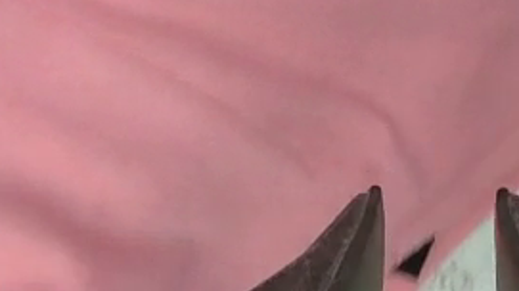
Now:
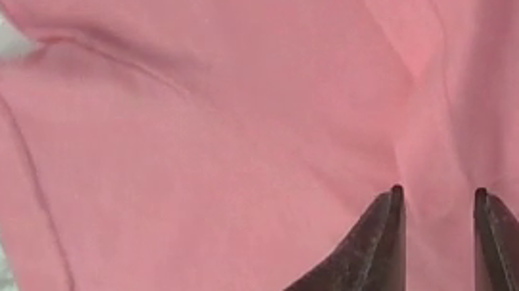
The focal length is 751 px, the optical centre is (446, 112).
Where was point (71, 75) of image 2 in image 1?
out of view
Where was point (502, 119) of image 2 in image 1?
out of view
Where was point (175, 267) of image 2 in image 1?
out of view
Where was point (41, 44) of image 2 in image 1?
out of view
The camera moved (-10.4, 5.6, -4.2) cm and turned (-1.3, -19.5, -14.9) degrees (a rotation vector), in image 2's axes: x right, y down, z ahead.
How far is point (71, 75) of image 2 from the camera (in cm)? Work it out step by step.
Match in image 1: out of view, so can't triangulate
Depth by eye ≈ 29.7 cm
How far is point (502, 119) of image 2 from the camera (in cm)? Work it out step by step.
Match in image 1: out of view, so can't triangulate
Depth by eye ≈ 28.6 cm
